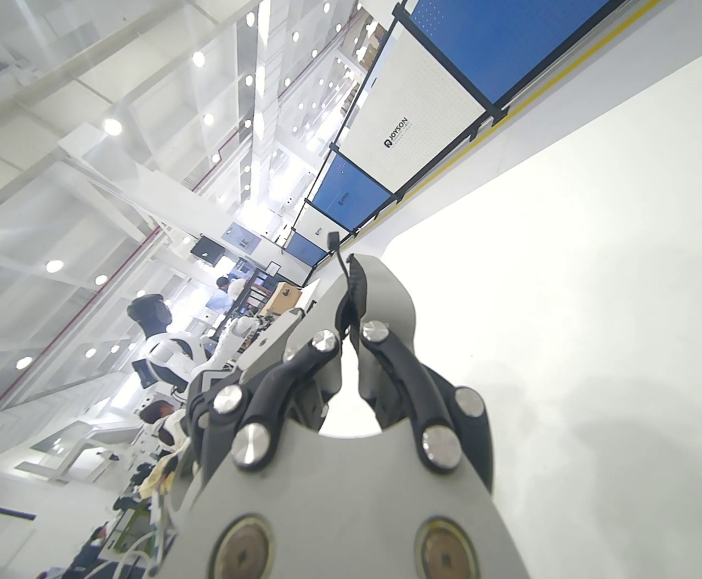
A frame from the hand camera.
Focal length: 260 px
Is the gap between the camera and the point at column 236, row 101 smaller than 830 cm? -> Yep.
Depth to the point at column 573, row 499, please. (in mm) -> 145
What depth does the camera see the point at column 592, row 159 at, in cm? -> 26.7
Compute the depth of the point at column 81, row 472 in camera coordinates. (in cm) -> 395.6
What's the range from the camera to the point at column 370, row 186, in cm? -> 325.2
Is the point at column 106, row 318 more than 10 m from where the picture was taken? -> Nope.
